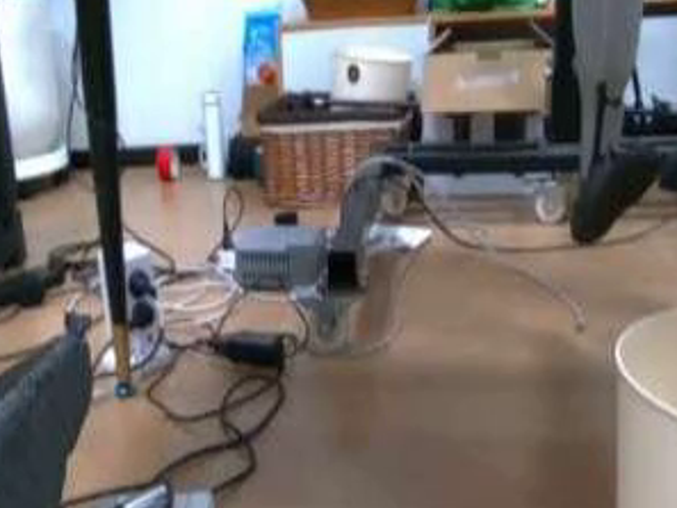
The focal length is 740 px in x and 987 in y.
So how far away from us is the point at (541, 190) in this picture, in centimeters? About 191.8 cm.
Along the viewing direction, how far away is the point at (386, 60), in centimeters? About 211.3 cm.
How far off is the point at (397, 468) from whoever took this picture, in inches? About 39.0 in.
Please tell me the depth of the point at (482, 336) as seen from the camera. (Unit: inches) About 53.1 in.
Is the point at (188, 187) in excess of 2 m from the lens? Yes.
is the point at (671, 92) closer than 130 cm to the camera No.
